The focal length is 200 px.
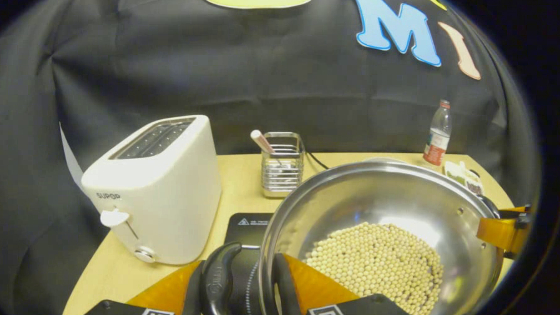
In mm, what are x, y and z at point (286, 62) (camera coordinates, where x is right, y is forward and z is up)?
(28, 453, 270)

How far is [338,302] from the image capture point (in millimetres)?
68

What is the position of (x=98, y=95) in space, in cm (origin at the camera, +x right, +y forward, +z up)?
(-50.4, 37.1, 22.7)

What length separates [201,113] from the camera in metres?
0.474

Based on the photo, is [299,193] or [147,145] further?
[147,145]

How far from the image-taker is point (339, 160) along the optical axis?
1.733 ft

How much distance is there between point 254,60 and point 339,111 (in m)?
0.272

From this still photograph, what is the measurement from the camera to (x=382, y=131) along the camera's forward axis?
566mm

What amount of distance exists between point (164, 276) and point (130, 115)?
0.479 metres

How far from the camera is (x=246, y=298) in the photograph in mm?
150

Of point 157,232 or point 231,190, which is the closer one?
point 157,232

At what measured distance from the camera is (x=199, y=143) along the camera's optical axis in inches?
10.54

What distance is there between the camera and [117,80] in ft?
1.218

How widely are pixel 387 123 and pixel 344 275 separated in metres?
0.539

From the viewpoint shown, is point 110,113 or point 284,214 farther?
point 110,113

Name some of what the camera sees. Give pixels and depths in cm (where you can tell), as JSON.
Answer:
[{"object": "black induction cooktop", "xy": [247, 229], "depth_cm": 23.7}, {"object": "wire basket", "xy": [281, 163]}, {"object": "pot", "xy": [381, 244], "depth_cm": 20.2}, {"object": "white toaster", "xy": [157, 188], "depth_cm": 16.1}]

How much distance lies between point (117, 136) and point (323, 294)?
2.109 ft

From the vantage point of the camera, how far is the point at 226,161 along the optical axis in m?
0.518
